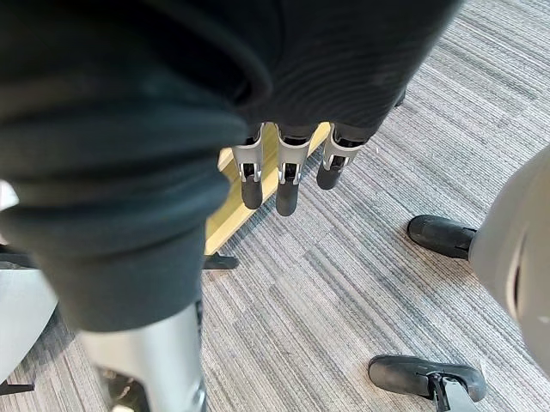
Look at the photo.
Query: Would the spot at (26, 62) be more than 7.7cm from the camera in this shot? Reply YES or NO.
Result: NO
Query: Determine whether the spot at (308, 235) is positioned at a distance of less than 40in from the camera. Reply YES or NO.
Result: YES
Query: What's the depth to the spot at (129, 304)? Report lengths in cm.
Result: Approx. 5.3cm
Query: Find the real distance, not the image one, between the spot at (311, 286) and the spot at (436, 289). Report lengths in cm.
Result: Approx. 24.0cm
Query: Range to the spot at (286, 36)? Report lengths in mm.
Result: Approx. 48mm
